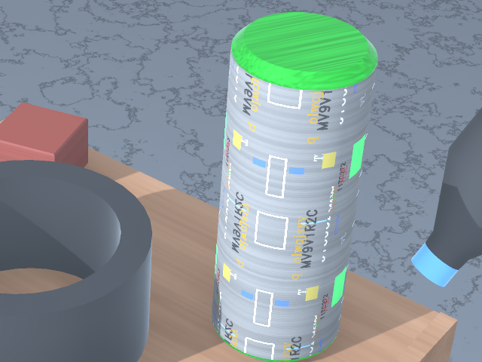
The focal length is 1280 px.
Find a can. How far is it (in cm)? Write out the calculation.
Location: (290, 182)
Edge pixels: (222, 181), (357, 192)
Size in pixels = √((357 − 222)² + (192 − 181)²) = 135 px
True size ≈ 5.1 cm
Depth = focal length × true size ÷ size in pixels = 1280 × 5.1 ÷ 135 = 48.4 cm
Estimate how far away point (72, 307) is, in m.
0.463
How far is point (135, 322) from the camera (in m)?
0.497
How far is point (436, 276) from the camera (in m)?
0.888
